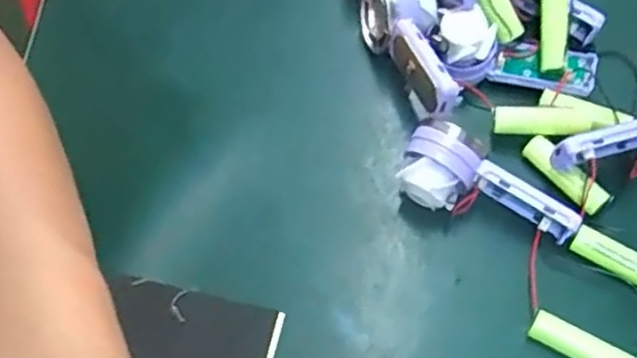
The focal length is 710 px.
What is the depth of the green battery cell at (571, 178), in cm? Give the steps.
Opposite edges: (527, 141), (601, 208)
Actual size ~ 5.2 cm
Size in the image = sqrt((601 - 527)**2 + (208 - 141)**2) = 100 px
Depth = focal length * actual size / size in the image = 710 * 5.2 / 100 = 36.9 cm
